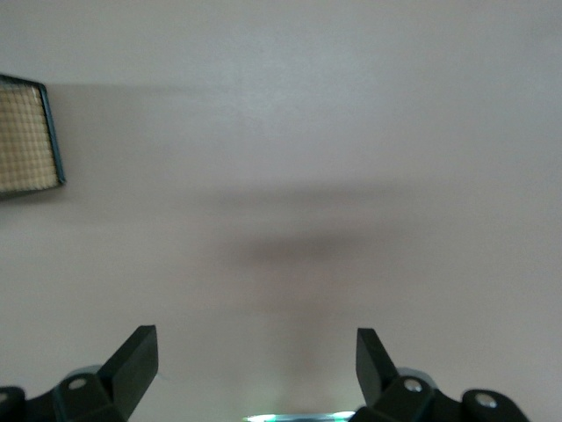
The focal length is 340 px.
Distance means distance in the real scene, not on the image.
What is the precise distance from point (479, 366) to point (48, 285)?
0.797m

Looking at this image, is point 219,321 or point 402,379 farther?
point 219,321

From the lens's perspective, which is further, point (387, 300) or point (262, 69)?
point (387, 300)

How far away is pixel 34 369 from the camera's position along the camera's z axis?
0.638m

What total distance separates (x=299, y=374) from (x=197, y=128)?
1.554ft

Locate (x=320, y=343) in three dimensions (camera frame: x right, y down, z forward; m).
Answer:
(0.067, 0.238, 0.616)

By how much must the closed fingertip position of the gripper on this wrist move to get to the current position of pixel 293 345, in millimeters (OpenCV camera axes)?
(30, 182, 454)

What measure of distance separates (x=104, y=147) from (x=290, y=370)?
0.506 m

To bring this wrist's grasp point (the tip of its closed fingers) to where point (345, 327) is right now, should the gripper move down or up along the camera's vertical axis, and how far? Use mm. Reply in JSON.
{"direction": "down", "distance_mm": 147}

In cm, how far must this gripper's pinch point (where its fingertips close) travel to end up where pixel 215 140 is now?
42.3

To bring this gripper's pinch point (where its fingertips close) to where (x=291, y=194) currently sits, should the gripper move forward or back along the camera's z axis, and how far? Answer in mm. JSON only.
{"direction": "forward", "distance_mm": 391}

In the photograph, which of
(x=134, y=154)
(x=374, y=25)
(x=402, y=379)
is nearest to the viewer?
(x=402, y=379)

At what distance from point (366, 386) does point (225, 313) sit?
0.508 m

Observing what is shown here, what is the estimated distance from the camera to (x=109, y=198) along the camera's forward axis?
0.561 m

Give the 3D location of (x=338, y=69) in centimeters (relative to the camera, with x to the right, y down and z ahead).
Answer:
(8.3, -21.6, 51.1)

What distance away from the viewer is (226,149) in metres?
0.540

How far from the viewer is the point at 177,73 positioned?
515 mm

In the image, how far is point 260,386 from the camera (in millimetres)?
638

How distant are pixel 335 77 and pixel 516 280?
1.521 feet

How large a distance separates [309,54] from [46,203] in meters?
0.494

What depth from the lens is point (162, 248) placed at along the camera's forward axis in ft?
1.901

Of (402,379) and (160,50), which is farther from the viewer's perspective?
(160,50)

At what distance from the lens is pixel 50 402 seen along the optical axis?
0.108 m

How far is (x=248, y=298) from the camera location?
23.55 inches

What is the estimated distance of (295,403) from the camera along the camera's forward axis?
64.5 centimetres

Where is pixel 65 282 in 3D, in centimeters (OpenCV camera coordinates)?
(-38.6, 12.4, 59.6)

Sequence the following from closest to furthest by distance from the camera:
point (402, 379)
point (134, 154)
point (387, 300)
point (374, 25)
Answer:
point (402, 379)
point (374, 25)
point (134, 154)
point (387, 300)
